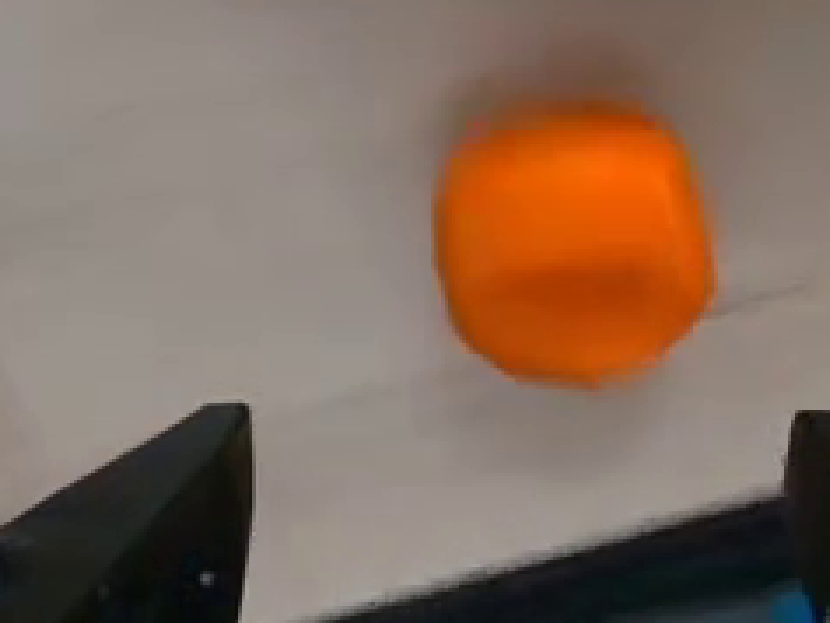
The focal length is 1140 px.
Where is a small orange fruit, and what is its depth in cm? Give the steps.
Position in the image: (576, 239)
Edges: (576, 103), (576, 386)
Size in pixels = 386 - 103 = 283 px
True size: about 4.4 cm
Depth = focal length * true size / size in pixels = 1140 * 4.4 / 283 = 17.7 cm
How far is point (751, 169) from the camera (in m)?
0.194
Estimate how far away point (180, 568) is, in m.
0.083
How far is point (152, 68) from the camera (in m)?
0.178
